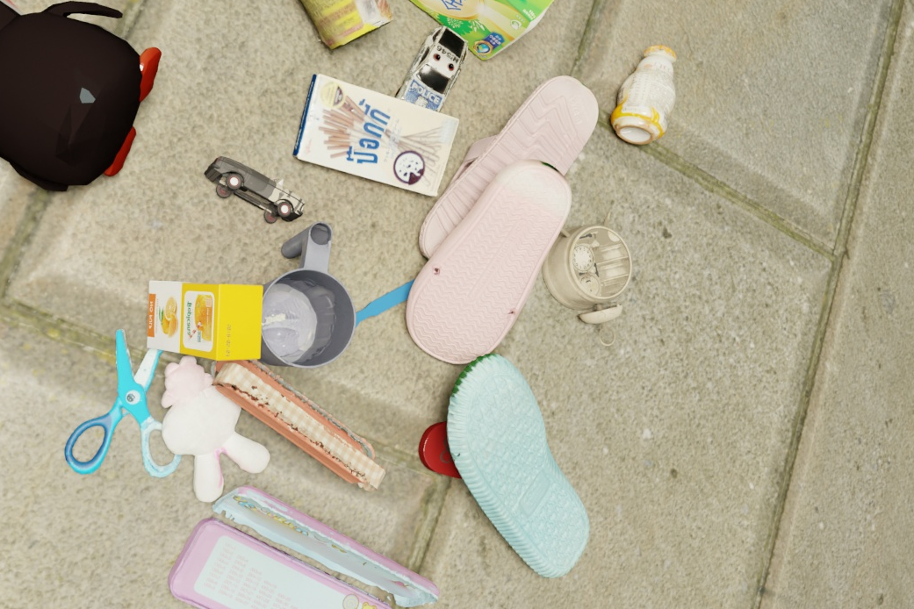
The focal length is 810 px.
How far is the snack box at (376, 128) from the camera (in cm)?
78.5
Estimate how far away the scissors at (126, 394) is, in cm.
69.2
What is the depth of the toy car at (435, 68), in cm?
82.1
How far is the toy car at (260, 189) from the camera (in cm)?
73.8
